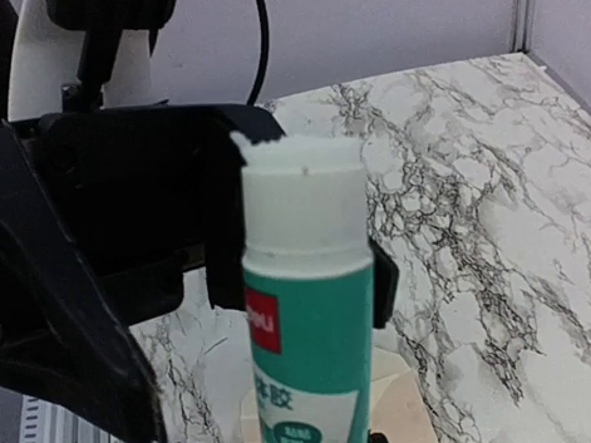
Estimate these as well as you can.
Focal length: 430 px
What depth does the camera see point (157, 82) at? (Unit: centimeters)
68 centimeters

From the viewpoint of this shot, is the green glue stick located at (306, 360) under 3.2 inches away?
yes

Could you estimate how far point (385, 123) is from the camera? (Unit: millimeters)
601 millimeters

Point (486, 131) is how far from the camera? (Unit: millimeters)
556 millimeters

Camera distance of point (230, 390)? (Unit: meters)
0.38 meters

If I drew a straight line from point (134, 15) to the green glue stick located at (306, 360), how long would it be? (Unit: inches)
4 inches

